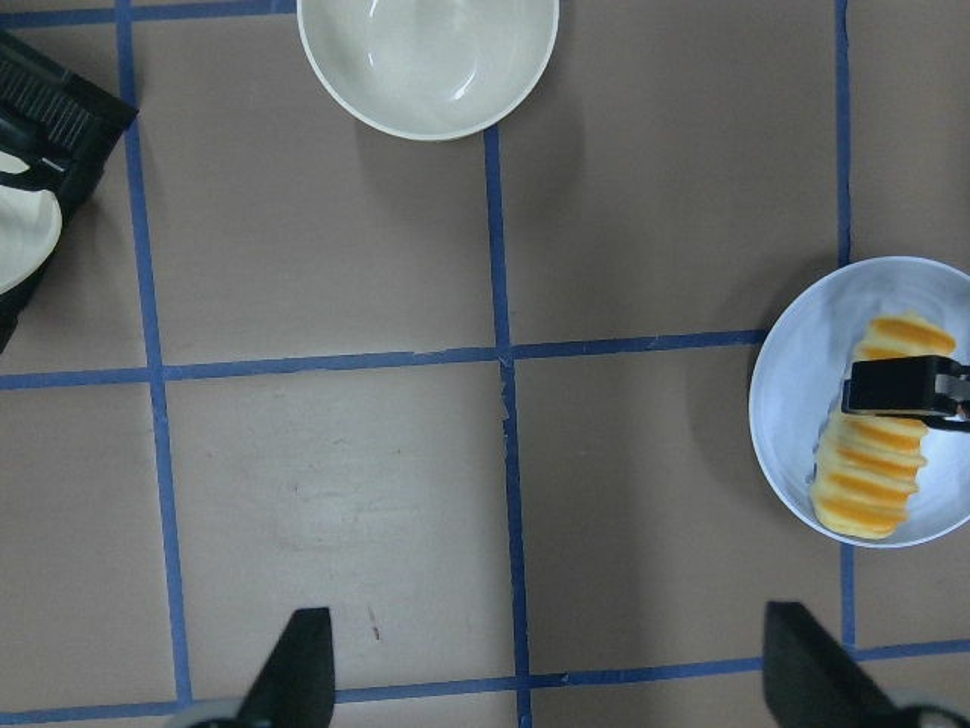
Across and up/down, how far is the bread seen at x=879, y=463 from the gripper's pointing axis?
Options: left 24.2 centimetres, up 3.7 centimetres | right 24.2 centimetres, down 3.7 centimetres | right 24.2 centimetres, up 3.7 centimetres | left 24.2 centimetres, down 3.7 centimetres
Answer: right 24.2 centimetres, down 3.7 centimetres
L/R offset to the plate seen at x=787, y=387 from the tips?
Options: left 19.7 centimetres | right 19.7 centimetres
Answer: right 19.7 centimetres
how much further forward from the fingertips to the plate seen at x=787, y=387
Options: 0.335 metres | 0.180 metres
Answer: 0.335 metres
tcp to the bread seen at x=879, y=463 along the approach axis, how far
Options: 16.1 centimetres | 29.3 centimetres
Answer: 29.3 centimetres
